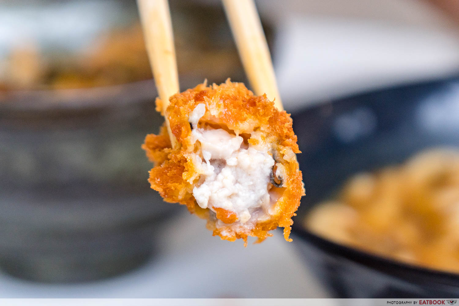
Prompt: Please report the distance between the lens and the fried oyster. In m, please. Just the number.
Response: 0.132

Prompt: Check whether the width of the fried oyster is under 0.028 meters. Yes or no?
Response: No

